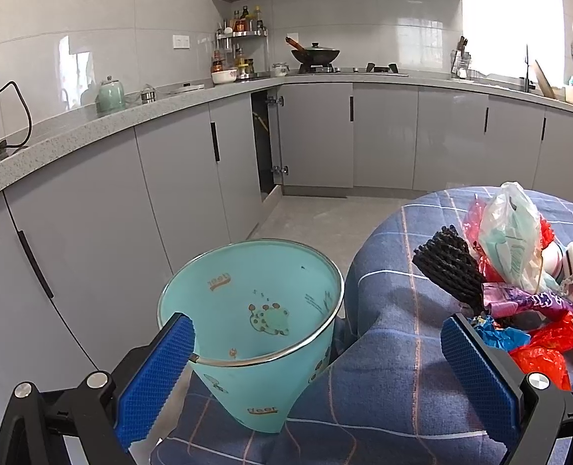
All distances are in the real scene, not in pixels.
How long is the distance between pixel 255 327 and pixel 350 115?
1499mm

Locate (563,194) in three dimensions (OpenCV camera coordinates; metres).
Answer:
(1.877, -0.263, 1.460)

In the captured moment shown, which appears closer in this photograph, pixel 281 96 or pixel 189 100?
pixel 189 100

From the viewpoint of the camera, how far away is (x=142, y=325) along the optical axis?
2.521 ft

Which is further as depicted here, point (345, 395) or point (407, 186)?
point (407, 186)

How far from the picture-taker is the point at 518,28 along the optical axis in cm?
143.6

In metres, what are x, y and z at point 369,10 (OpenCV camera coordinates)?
(0.558, -1.611, 1.746)

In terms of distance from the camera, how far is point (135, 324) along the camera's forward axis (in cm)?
73.6

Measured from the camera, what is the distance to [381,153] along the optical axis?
5.729 ft

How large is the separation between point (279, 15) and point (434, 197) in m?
2.16

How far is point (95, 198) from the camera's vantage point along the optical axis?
0.59 m

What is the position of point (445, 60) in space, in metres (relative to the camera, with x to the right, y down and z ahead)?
(1.126, -1.273, 1.775)

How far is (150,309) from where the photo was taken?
0.80m

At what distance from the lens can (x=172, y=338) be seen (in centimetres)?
9.4

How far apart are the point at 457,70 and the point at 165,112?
2.04 meters

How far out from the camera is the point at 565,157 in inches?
52.89

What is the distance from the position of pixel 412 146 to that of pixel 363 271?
157.5cm

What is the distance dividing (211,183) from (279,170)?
92.4cm

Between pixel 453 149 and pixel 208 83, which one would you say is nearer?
pixel 453 149

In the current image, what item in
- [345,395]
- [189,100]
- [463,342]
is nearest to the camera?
[463,342]

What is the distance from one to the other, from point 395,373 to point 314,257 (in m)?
0.21

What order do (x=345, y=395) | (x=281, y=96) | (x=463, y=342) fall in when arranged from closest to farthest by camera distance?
(x=463, y=342) < (x=345, y=395) < (x=281, y=96)

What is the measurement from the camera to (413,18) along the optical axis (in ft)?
5.53
